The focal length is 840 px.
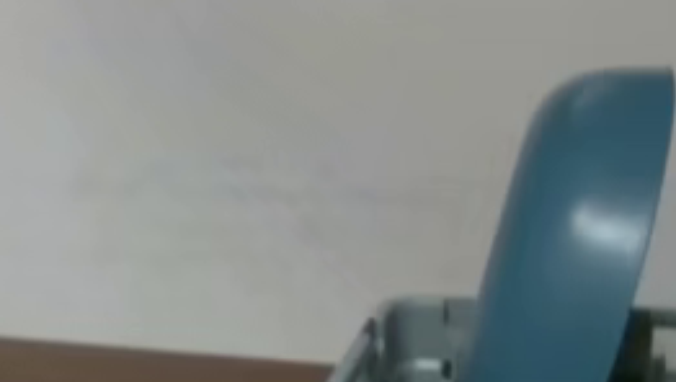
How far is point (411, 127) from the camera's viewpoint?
23.77 inches

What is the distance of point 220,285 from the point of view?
67.6 centimetres

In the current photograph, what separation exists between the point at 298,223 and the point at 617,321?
38.2 cm

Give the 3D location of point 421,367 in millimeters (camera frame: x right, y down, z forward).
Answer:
(54, 114, 529)

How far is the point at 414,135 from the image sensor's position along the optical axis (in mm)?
605

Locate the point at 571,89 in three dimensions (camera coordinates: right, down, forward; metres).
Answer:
(0.097, -0.042, 0.349)

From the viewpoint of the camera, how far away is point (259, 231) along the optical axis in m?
0.655

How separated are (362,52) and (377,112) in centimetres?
4.3

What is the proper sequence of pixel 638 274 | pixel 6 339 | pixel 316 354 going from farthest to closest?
pixel 6 339 > pixel 316 354 > pixel 638 274

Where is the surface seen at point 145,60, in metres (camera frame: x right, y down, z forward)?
(-0.144, -0.097, 0.652)

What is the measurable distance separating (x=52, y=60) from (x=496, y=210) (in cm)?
36.2

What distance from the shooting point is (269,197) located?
64.7 cm

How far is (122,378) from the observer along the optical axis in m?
0.658

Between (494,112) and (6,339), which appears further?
(6,339)

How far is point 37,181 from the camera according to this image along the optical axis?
70.4 centimetres

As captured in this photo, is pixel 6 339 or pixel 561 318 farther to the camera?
pixel 6 339

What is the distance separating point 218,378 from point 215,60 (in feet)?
0.797

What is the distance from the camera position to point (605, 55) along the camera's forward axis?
1.830ft

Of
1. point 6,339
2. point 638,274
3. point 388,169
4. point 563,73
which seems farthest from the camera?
point 6,339

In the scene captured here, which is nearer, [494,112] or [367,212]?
[494,112]

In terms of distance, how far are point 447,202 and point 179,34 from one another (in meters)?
0.234

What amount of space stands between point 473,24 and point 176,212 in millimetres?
272

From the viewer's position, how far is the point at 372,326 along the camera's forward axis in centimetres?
49.1
